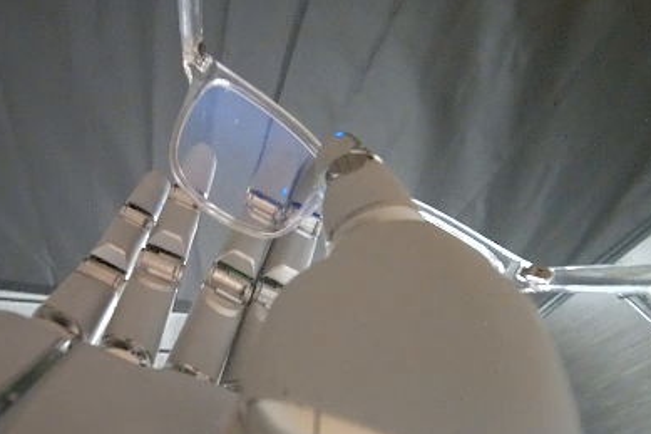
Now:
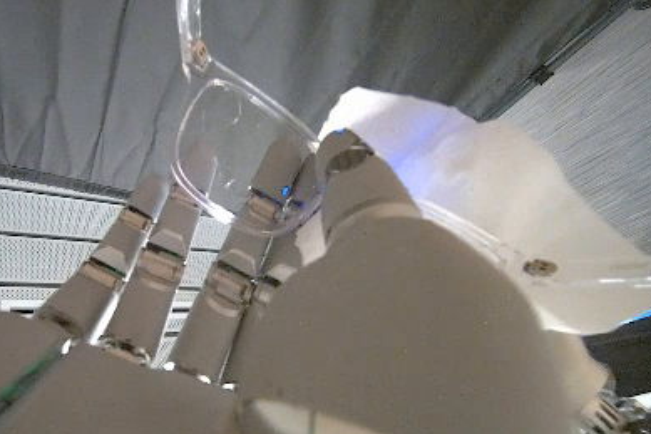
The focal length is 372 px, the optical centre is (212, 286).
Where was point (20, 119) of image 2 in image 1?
hidden
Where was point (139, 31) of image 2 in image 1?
hidden
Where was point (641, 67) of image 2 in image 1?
out of view
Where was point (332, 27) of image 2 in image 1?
[466, 140]
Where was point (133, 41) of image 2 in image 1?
hidden
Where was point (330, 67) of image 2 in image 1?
[466, 176]
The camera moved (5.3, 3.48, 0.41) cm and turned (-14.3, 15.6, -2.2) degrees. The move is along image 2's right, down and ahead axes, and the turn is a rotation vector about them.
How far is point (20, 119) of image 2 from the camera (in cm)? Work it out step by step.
In image 1: hidden, so can't triangulate
Estimated depth ~ 65.5 cm
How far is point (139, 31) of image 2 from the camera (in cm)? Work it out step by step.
In image 1: hidden, so can't triangulate
Estimated depth ~ 55.4 cm
